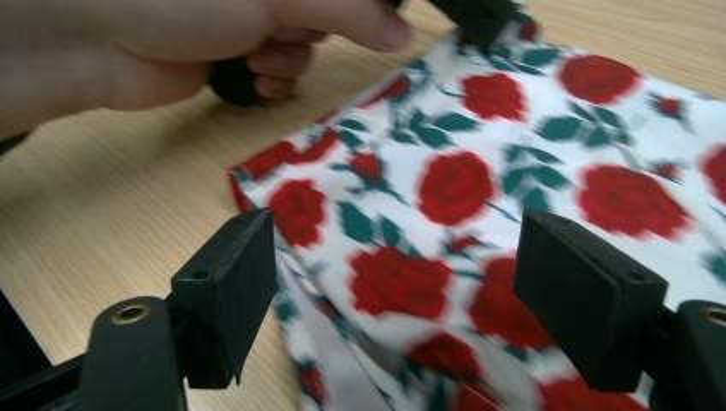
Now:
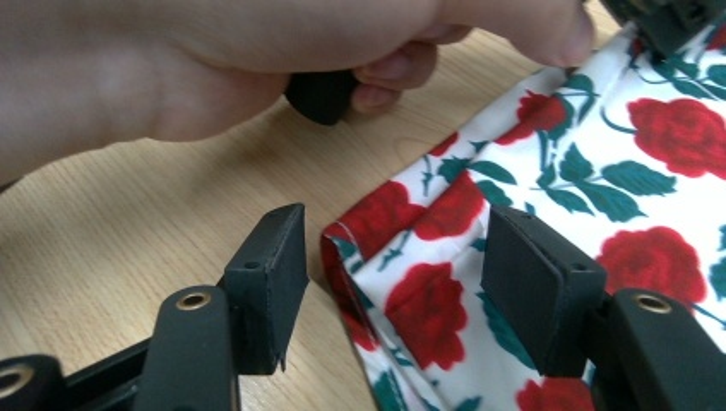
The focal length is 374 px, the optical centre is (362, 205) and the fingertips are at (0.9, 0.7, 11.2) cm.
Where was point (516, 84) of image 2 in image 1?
[388, 73]
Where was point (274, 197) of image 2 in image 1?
[207, 163]
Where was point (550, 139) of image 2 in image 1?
[395, 102]
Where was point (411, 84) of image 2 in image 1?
[292, 73]
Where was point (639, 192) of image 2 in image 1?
[451, 129]
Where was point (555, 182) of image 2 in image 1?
[398, 129]
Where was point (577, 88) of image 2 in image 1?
[417, 68]
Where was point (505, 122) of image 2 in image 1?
[369, 96]
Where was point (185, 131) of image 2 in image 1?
[126, 101]
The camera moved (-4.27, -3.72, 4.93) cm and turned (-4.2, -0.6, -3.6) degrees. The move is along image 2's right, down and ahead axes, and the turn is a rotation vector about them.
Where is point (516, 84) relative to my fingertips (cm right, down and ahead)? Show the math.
Match in image 1: (388, 73)
Lens distortion: small
Without the rotation = (388, 73) rotated by (4.2, 0.6, 3.6) degrees = (402, 43)
Parallax in x = 402 - 516 = -114 px
Pixels from centre = 402 - 362 = 40 px
Depth = (focal length * move right - pixels from centre * move ahead) / parallax = (374 * (-4.27) - 40 * 4.93) / (-114) = (-1596.98 - 197.2) / (-114) = -1794.18 / (-114) = 15.7 cm
Right of the camera = (x - centre x) * depth / focal length = (516 - 362) * 15.7 / 374 = 6.5 cm
Down from the camera = (y - centre y) * depth / focal length = (84 - 205) * 15.7 / 374 = -5.1 cm
From the fingertips = (right, down, depth) - fingertips = (6.5, -5.1, 15.7) - (0.9, 0.7, 11.2) = (5.6, -5.8, 4.5) cm
Would the fingertips close on that exact spot? no
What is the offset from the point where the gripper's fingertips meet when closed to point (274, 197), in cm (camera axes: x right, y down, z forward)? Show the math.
Match in image 1: (207, 163)
Lens distortion: small
Without the rotation = (207, 163) rotated by (4.2, 0.6, 3.6) degrees = (214, 126)
Parallax in y = 126 - 197 = -71 px
Pixels from centre = 126 - 205 = -79 px
Depth = (focal length * move down - pixels from centre * move ahead) / parallax = (374 * (-3.72) - (-79) * 4.93) / (-71) = (-1391.28 - (-389.47)) / (-71) = -1001.81 / (-71) = 14.1 cm
Right of the camera = (x - centre x) * depth / focal length = (274 - 362) * 14.1 / 374 = -3.3 cm
Down from the camera = (y - centre y) * depth / focal length = (197 - 205) * 14.1 / 374 = -0.3 cm
From the fingertips = (right, down, depth) - fingertips = (-3.3, -0.3, 14.1) - (0.9, 0.7, 11.2) = (-4.2, -1.0, 2.9) cm
Would the fingertips close on that exact spot? no
